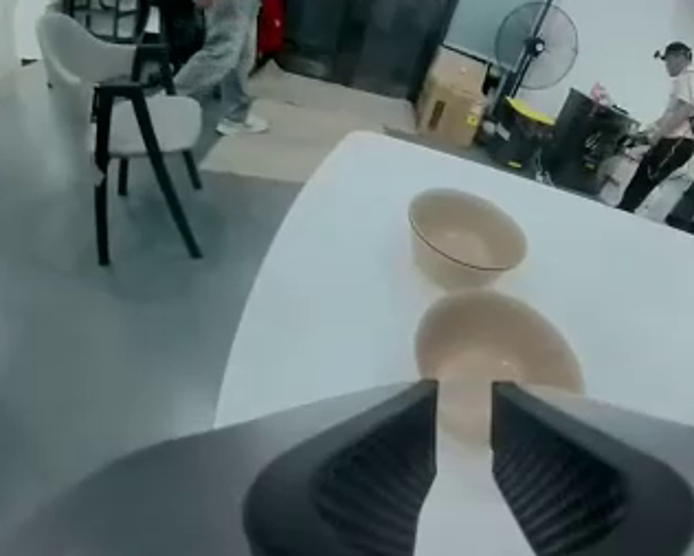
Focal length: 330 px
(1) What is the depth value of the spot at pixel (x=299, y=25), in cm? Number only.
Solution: 276.5
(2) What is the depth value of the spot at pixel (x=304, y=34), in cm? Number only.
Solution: 281.6
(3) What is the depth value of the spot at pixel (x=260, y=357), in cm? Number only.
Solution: 23.5
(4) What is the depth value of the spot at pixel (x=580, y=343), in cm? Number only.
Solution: 27.2
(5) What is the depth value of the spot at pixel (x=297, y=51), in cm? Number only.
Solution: 294.1
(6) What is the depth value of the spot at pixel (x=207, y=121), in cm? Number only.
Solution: 203.0
